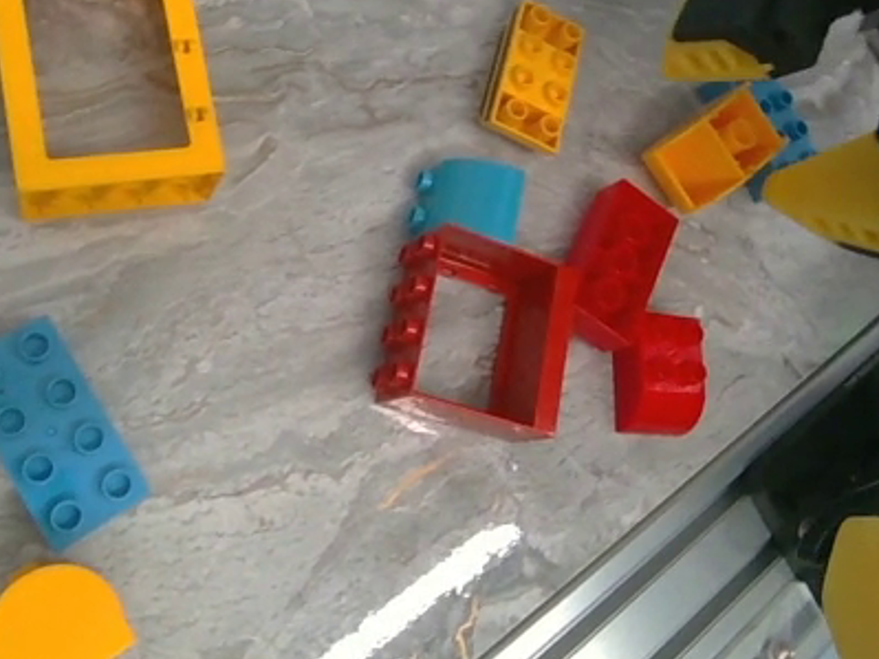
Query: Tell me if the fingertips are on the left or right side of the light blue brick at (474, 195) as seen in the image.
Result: left
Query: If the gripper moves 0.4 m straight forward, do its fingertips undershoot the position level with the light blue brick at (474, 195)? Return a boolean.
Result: false
